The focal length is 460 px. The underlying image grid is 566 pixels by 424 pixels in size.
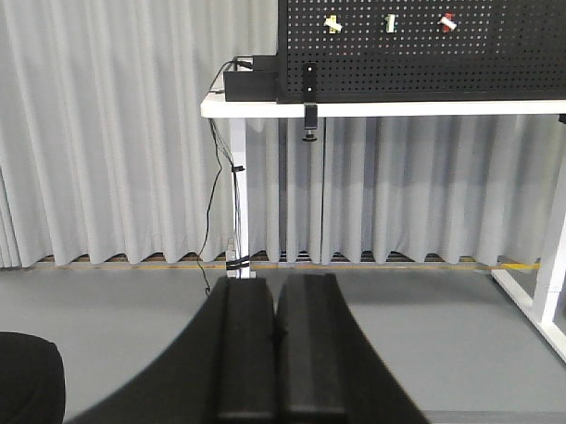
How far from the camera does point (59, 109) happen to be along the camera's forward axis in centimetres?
179.8

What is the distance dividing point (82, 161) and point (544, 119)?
5.984 ft

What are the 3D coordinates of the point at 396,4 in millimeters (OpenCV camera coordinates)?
(249, -456, 992)

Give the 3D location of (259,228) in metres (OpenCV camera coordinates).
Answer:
(-0.101, 0.071, 2.002)

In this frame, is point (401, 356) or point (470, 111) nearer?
point (470, 111)

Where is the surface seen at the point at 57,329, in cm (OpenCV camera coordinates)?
(-79.7, 41.4, 164.0)

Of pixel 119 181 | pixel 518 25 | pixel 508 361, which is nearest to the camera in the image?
pixel 518 25

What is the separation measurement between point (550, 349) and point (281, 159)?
45.27 inches

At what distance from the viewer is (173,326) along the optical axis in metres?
1.65

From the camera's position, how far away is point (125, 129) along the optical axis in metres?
1.81

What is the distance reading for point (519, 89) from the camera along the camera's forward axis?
1.07 metres

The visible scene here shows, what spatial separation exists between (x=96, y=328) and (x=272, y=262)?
0.75 meters

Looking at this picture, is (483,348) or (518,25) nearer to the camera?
(518,25)

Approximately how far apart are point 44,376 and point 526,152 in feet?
5.99

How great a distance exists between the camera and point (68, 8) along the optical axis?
1633 mm

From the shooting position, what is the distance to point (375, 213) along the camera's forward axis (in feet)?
6.37

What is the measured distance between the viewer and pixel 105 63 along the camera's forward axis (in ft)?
5.52

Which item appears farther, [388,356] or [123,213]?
[123,213]

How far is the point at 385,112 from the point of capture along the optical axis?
1.07 meters

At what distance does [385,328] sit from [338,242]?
0.48 metres

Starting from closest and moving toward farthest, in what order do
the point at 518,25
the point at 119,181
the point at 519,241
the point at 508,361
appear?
the point at 518,25
the point at 508,361
the point at 119,181
the point at 519,241

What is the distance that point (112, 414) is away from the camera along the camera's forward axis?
0.216 ft

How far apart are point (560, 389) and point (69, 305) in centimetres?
169.1
